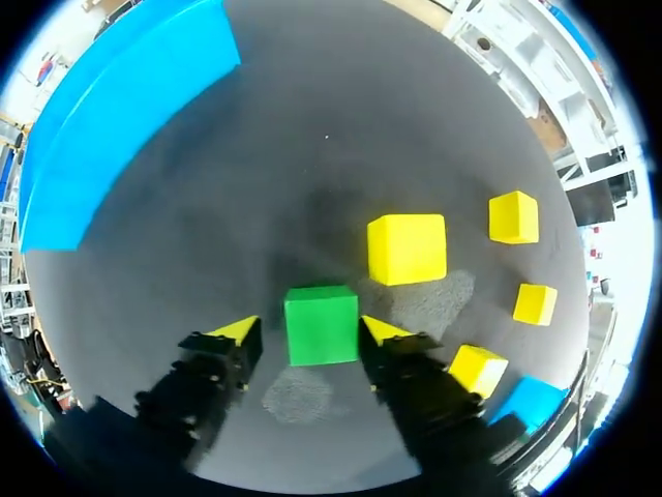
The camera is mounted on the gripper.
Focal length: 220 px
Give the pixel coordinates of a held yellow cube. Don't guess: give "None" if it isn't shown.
None
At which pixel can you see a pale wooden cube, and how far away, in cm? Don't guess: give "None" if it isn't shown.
None
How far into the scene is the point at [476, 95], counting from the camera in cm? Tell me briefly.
About 11.8cm from the camera.
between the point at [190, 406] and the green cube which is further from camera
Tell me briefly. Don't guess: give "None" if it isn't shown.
Looks like the green cube.
